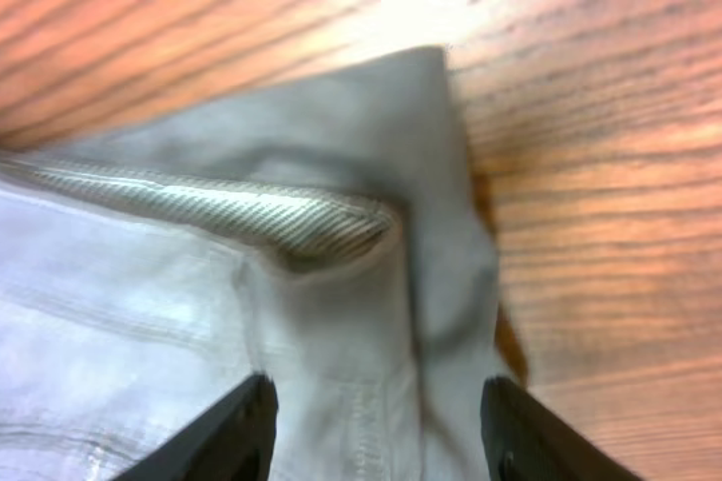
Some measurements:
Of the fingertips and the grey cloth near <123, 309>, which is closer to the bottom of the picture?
the fingertips
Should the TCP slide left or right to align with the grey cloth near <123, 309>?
left
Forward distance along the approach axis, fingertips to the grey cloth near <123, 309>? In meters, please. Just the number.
0.076
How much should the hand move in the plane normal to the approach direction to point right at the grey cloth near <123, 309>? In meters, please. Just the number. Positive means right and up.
-0.104, -0.028
